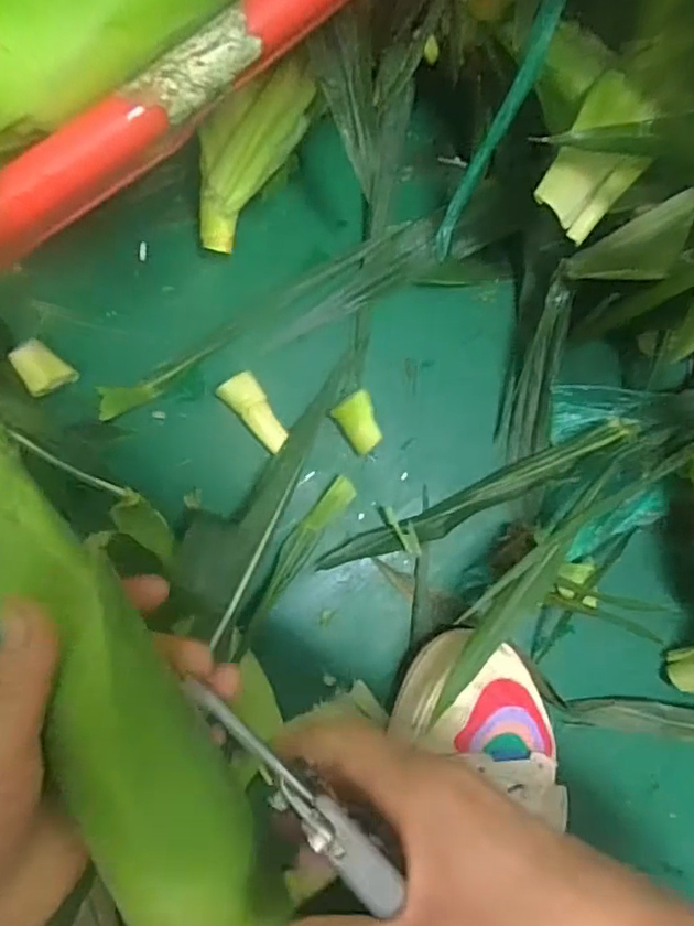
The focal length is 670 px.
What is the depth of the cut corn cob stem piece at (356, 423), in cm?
43.8
